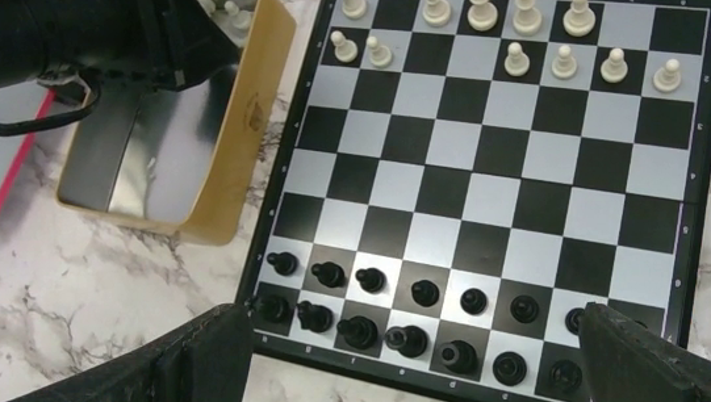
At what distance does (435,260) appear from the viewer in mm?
352

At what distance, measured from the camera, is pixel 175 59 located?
1.228ft

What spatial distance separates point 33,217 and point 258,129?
210mm

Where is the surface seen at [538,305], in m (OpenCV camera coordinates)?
(0.107, 0.061, 0.321)

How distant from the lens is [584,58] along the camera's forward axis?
35.8 centimetres

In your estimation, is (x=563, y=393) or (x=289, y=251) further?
(x=289, y=251)

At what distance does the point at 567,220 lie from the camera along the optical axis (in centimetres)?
33.2

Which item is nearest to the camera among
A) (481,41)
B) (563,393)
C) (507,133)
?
(563,393)

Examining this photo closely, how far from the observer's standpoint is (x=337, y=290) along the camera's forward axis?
1.213 ft

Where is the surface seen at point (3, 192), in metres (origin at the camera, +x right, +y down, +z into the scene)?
(-0.273, -0.005, 0.485)

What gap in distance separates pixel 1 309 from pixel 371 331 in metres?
0.314

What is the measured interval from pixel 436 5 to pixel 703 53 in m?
0.174

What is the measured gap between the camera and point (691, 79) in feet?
1.085

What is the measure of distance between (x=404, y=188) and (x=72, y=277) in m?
0.272

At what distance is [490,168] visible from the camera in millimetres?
358

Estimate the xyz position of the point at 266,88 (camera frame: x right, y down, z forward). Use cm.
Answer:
(-6.3, -8.1, 43.6)

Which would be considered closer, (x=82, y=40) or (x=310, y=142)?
(x=82, y=40)

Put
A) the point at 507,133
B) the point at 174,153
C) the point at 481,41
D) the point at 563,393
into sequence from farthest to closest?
1. the point at 174,153
2. the point at 481,41
3. the point at 507,133
4. the point at 563,393

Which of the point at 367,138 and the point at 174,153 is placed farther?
the point at 174,153

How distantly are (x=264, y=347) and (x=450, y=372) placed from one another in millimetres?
124

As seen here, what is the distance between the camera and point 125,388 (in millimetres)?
95

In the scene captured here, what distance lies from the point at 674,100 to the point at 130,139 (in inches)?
15.71

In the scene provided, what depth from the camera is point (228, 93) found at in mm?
464
